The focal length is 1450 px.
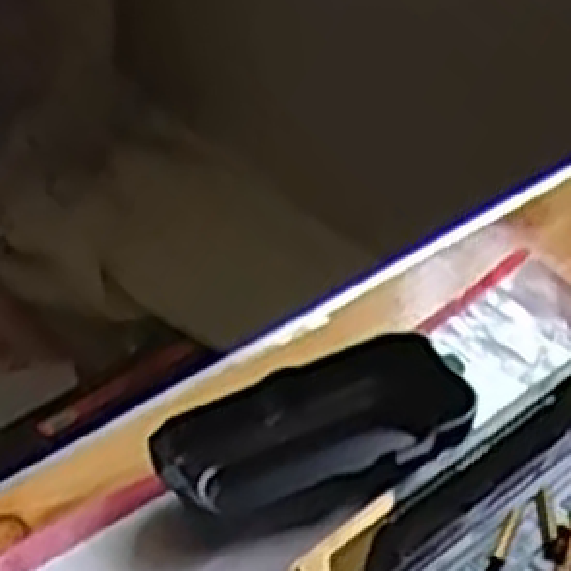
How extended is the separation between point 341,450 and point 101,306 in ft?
2.388

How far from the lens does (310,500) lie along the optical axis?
19.35 inches

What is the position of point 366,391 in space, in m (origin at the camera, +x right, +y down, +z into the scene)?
(0.029, 0.038, 0.519)

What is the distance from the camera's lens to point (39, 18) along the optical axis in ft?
4.127

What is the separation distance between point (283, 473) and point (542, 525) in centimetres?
8.8

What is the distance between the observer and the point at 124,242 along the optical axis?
1220 millimetres

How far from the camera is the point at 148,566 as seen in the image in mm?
477

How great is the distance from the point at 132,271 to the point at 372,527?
2.501 ft

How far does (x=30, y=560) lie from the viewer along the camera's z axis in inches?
18.79

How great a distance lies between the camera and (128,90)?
1.306 m

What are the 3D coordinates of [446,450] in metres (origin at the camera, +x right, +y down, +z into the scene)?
(0.054, 0.055, 0.493)

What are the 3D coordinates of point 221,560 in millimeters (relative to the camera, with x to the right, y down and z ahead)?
(-21, 91, 479)

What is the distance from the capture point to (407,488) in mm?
479

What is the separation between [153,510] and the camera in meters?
0.497

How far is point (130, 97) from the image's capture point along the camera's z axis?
1.320m
